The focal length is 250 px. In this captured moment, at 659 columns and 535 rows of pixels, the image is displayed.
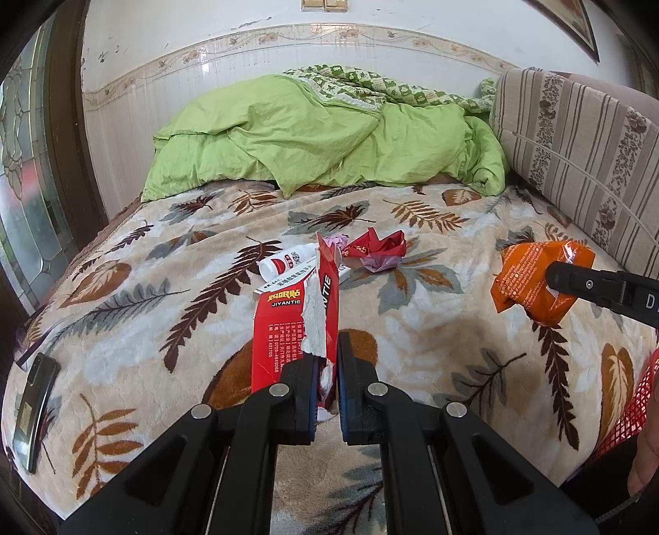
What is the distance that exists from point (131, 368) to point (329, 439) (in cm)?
19.5

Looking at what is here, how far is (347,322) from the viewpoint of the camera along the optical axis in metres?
0.238

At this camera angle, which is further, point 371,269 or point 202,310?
point 371,269

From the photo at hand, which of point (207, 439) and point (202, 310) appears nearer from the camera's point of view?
point (207, 439)

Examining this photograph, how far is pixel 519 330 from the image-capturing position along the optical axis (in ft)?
0.669

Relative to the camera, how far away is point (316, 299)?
0.099 m

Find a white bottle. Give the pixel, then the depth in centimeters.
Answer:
(286,261), 28.7 centimeters

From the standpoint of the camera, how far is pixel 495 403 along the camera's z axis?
0.486 ft

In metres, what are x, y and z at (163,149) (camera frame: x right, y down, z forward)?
(-0.504, -0.382, 0.586)

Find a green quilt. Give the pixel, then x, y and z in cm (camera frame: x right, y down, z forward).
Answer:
[321,136], at (-1.8, -32.7, 53.8)

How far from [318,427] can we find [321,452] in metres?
0.019

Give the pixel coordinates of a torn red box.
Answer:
[298,325]

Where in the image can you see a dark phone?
(34, 408)

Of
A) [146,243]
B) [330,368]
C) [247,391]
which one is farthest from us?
[146,243]

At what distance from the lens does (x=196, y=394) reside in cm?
16.7

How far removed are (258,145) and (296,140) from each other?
0.090 metres

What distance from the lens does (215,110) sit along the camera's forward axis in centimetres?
52.1

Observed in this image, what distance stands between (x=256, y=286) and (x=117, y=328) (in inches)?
7.31

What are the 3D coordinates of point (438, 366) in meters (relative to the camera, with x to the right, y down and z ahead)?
(0.091, 0.076, 0.187)

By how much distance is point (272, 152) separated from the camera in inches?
20.45

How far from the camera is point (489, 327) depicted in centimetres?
21.4
